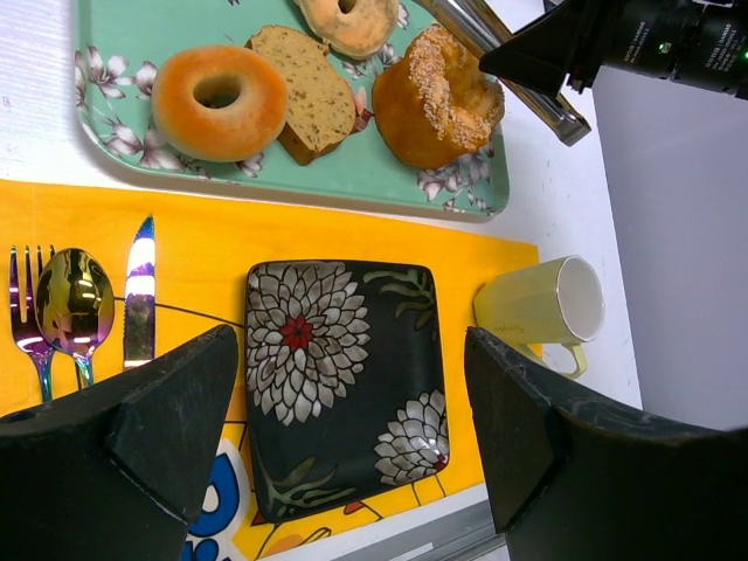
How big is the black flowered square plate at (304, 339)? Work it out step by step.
Actual size ~ 19.3 cm
Edge pixels: (335, 262), (353, 500)
Size in pixels = sqrt((353 - 335)**2 + (500 - 262)**2) = 239 px
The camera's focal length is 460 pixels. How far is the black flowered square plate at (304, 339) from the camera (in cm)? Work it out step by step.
Depth = focal length * actual size / size in pixels = 460 * 19.3 / 239 = 37.1 cm
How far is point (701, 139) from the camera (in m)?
0.69
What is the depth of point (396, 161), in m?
0.47
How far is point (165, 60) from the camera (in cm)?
34.7
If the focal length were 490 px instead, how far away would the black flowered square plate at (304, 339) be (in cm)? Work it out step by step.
Depth = focal length * actual size / size in pixels = 490 * 19.3 / 239 = 39.6 cm
